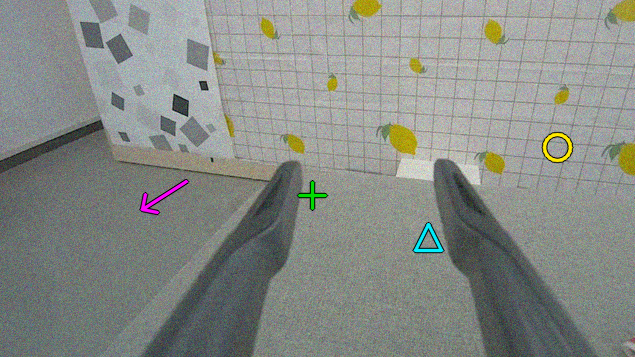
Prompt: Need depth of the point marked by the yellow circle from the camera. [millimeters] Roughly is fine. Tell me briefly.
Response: Depth: 809mm.

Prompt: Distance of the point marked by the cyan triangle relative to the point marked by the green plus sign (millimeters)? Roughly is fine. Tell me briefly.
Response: Somewhere around 168mm.

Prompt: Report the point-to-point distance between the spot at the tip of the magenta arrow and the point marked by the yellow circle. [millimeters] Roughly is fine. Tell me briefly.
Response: Estimated: 1233mm.

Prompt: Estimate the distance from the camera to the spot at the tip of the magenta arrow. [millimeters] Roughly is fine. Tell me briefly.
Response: Roughly 1143mm.

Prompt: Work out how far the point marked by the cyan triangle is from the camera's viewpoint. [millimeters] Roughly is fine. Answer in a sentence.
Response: The point marked by the cyan triangle sits about 344mm away.

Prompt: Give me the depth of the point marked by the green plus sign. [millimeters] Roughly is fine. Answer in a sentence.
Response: It's 454mm away.

